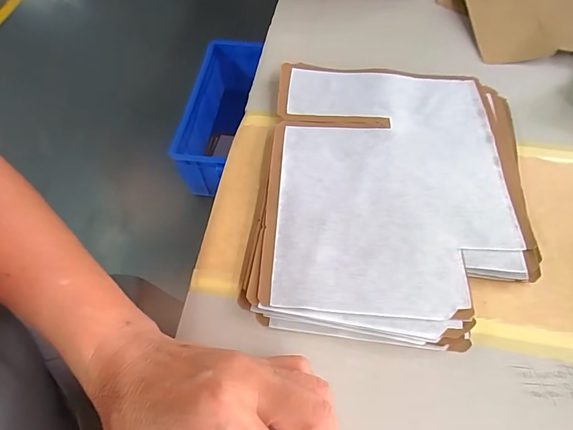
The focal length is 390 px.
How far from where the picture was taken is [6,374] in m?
0.255

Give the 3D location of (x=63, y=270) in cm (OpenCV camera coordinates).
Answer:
(-13.9, 3.5, 23.8)

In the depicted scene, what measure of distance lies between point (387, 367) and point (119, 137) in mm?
2118

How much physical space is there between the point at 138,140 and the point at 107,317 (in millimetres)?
2014

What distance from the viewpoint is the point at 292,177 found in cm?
31.6

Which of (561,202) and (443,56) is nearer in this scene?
(561,202)

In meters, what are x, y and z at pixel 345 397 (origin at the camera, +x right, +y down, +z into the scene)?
(0.037, 0.114, 0.245)

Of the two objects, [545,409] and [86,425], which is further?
[86,425]

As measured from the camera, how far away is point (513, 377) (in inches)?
9.93

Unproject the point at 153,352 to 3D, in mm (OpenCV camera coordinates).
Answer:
(-74, 76, 215)

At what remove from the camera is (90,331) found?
0.219 m

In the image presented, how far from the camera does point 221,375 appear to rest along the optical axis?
7.45 inches

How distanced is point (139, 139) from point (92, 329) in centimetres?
201.2

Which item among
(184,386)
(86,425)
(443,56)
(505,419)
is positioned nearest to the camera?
(184,386)

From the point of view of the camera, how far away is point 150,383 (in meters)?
0.194

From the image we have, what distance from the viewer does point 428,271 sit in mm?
275

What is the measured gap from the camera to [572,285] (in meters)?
0.285

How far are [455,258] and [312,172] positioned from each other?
12.4cm

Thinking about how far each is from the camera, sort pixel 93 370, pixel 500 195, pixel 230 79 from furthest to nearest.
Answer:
pixel 230 79
pixel 500 195
pixel 93 370

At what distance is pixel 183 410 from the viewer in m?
0.179

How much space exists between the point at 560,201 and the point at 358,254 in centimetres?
17.9

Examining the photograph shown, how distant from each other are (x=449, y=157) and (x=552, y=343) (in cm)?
15.4

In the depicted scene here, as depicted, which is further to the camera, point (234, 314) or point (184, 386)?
point (234, 314)
